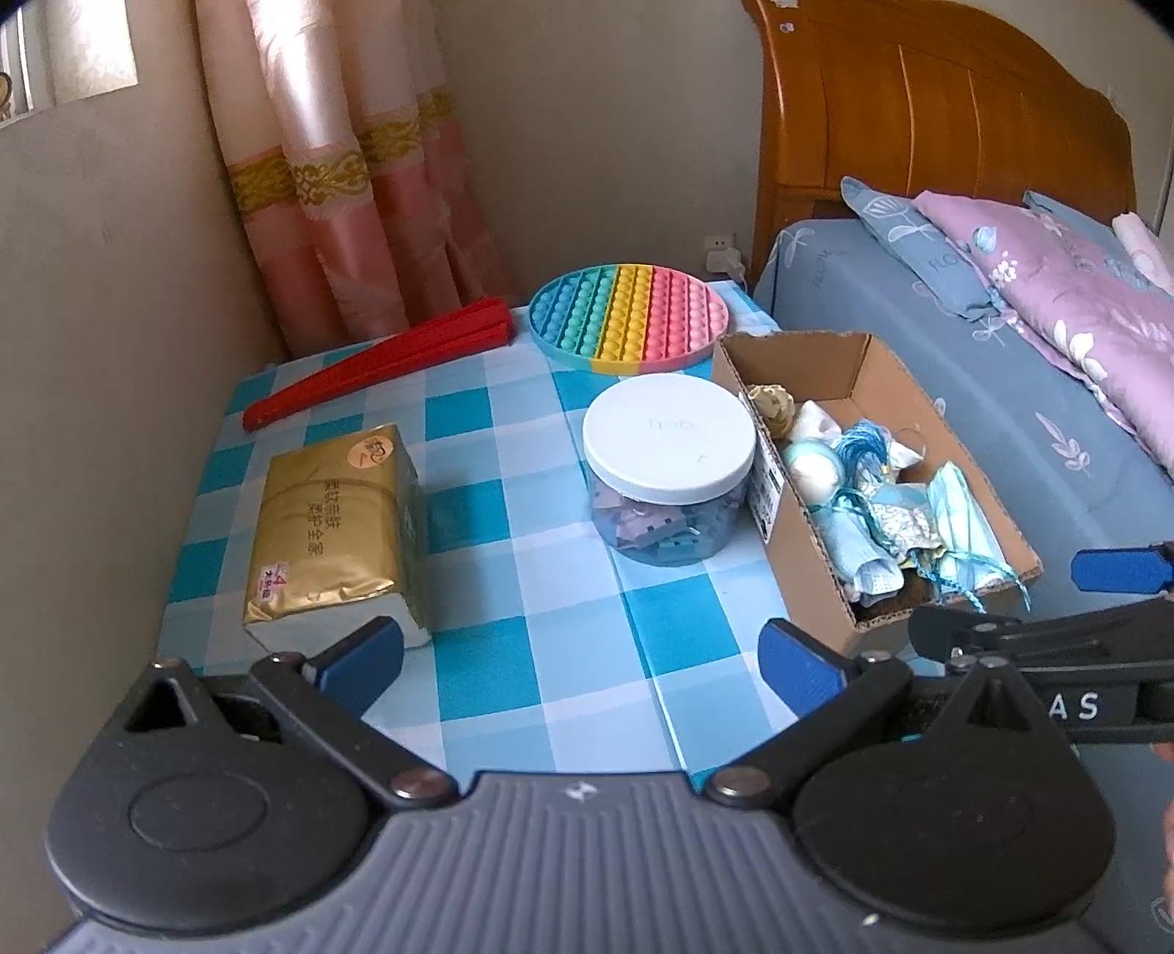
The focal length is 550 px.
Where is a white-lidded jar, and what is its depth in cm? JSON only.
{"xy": [666, 442], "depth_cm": 29.6}
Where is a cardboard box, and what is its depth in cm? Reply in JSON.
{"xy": [853, 376], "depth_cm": 39.5}
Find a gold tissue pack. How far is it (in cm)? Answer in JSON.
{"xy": [340, 544], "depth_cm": 27.2}
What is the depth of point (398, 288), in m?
0.575
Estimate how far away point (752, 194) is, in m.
1.125
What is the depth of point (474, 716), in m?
0.267
